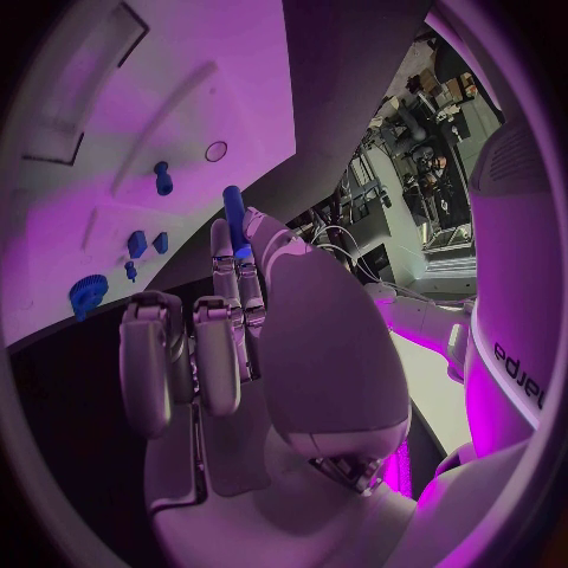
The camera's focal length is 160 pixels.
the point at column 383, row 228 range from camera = 125.8 centimeters
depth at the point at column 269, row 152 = 17.8 centimeters
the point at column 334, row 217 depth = 71.5 centimeters
